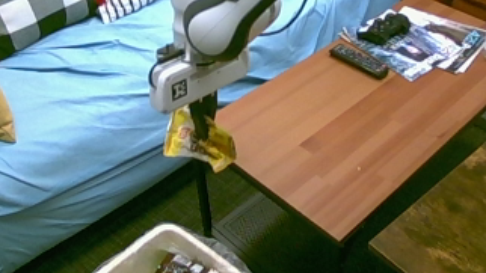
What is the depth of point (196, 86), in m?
1.01
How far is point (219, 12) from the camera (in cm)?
82.6
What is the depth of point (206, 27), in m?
0.83
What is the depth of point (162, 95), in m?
0.96
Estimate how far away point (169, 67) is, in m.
0.96
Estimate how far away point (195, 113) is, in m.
1.06
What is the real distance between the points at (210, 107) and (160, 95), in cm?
12.6
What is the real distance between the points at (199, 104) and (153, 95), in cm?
9.6
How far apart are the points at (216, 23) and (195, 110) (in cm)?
27.2
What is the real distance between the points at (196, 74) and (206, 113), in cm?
8.9
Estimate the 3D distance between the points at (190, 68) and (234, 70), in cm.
10.5
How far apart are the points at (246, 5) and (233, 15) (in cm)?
2.5
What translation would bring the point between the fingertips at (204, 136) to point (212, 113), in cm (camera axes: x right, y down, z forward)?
1.7, -4.3, -2.2
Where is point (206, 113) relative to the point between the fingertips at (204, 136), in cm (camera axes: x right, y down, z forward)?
0.9, -4.4, -3.5
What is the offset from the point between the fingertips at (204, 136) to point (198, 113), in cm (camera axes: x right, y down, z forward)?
-0.3, -4.5, -4.4
